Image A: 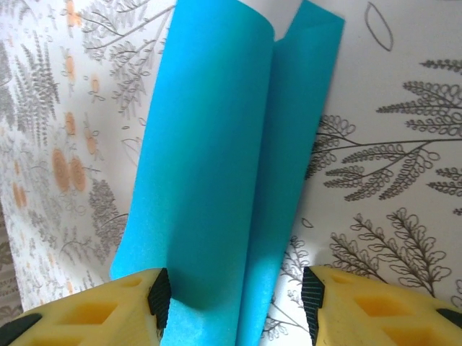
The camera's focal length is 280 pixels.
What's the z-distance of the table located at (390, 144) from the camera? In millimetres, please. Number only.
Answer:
73
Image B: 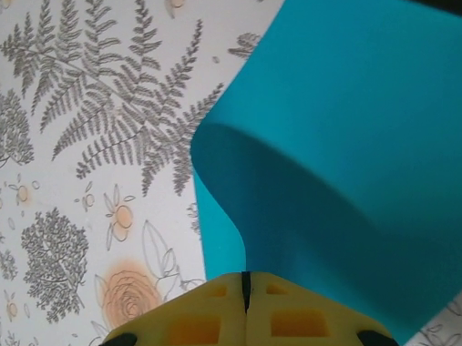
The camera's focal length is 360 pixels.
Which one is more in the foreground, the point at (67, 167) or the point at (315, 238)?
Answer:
point at (315, 238)
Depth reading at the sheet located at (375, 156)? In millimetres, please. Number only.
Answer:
111
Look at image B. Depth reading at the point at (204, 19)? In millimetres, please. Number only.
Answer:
140
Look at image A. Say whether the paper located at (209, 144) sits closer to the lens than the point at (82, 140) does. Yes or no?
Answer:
Yes.
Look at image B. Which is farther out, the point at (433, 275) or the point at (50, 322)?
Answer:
point at (50, 322)
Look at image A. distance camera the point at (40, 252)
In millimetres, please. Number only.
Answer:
359
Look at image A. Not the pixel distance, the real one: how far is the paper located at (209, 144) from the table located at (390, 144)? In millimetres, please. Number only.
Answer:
49
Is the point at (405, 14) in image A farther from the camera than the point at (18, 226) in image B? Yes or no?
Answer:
No.
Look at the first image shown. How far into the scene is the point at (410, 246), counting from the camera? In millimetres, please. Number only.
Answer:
73
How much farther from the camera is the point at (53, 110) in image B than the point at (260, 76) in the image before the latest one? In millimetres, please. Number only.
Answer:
108
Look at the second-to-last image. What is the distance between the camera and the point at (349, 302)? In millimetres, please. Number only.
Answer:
66
